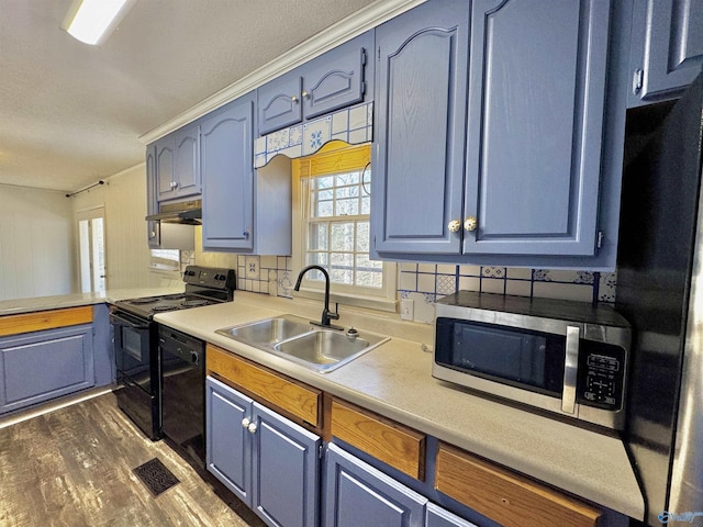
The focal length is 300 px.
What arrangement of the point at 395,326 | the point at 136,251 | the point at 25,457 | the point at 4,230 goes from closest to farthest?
1. the point at 395,326
2. the point at 25,457
3. the point at 136,251
4. the point at 4,230

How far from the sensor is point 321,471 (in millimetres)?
1117

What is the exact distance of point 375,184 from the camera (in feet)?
3.98

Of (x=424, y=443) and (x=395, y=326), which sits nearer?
(x=424, y=443)

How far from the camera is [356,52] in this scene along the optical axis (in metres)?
1.26

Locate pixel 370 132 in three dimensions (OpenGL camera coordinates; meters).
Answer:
(0.08, 0.54, -1.21)

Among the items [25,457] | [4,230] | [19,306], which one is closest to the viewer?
[25,457]

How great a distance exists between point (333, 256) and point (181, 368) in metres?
1.10

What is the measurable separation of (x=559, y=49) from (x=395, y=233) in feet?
2.31

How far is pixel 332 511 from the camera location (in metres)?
1.06

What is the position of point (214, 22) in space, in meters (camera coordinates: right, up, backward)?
(-0.58, 1.02, -1.26)

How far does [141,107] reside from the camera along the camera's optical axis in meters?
2.05

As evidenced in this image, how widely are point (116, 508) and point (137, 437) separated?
2.10 ft

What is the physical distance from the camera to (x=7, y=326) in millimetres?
2123

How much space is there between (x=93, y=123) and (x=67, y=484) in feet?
8.12

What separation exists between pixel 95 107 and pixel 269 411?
92.6 inches

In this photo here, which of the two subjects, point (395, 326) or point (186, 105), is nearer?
point (395, 326)

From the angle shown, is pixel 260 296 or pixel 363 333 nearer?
pixel 363 333

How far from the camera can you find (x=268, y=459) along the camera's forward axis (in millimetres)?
1280

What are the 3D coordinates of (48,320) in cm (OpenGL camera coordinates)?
(-235, -44, -230)

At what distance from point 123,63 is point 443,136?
5.56ft

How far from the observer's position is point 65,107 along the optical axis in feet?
6.70

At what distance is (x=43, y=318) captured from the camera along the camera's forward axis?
2273mm
